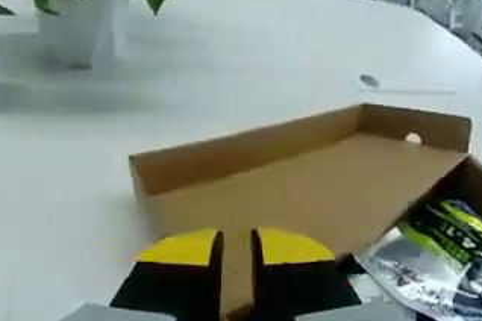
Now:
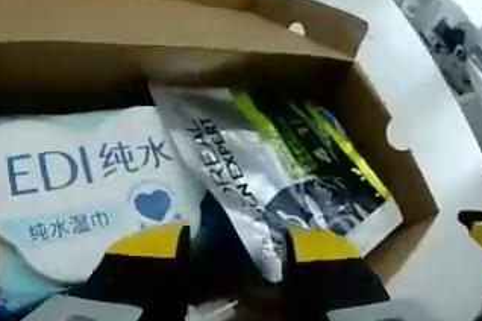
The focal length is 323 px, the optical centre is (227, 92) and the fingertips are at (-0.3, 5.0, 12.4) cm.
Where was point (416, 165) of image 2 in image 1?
out of view
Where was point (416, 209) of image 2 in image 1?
out of view
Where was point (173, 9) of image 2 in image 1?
[310, 167]
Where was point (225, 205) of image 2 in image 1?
[434, 316]
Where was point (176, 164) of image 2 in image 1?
[395, 304]
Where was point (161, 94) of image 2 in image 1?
[365, 261]
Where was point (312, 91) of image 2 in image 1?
[442, 190]
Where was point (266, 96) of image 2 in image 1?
[417, 216]
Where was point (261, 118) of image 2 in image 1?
[423, 238]
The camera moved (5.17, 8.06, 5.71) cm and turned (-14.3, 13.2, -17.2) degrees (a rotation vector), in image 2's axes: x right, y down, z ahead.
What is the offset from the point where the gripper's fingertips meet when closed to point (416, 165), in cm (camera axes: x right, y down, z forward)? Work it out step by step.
In image 1: out of view, so can't triangulate
Depth ≈ 22.2 cm
Right of the camera ≈ 15.1 cm
Down from the camera ≈ 5.9 cm
From the fingertips = (right, down, depth) - fingertips = (15.1, 5.9, 22.2) - (-0.3, 5.0, 12.4) = (15.4, 0.9, 9.8) cm
Between the fingers? no
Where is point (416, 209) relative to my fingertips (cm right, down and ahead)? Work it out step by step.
In image 1: out of view, so can't triangulate
Depth ≈ 21.3 cm
Right of the camera ≈ 15.0 cm
Down from the camera ≈ 9.4 cm
From the fingertips = (right, down, depth) - fingertips = (15.0, 9.4, 21.3) - (-0.3, 5.0, 12.4) = (15.3, 4.4, 8.9) cm
Between the fingers? no
